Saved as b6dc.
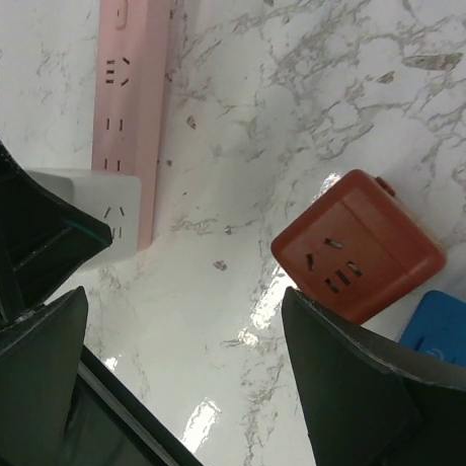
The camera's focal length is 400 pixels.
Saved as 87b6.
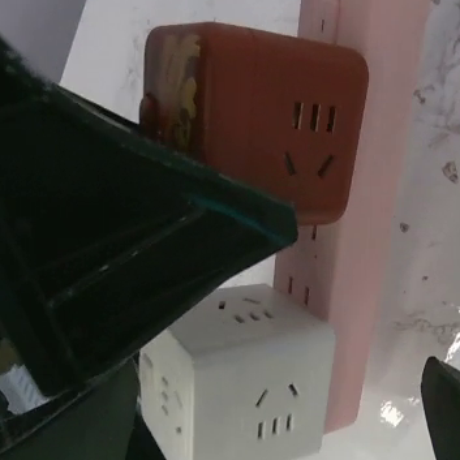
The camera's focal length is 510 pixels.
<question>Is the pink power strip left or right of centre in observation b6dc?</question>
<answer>left</answer>
